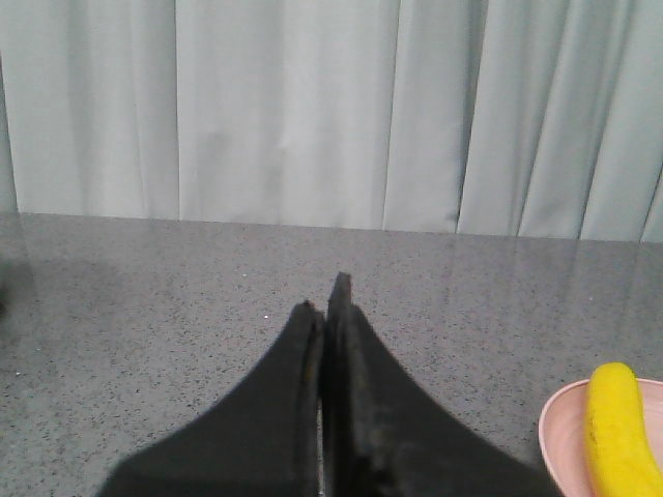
The distance from the camera to the spot at <303, 96> is seventy-two centimetres.
From where the picture was taken, the spot at <316, 427> is about eight centimetres away.
The distance from the camera to the spot at <263, 275> is sixty-two centimetres.
Measured in 3D, the distance from the spot at <116, 405> to the spot at <394, 140> is fifty centimetres.
The camera's distance to the spot at <394, 140> comes out to seventy-three centimetres.
Depth comparison of the spot at <125, 175> and the spot at <116, 405>: the farther is the spot at <125, 175>.
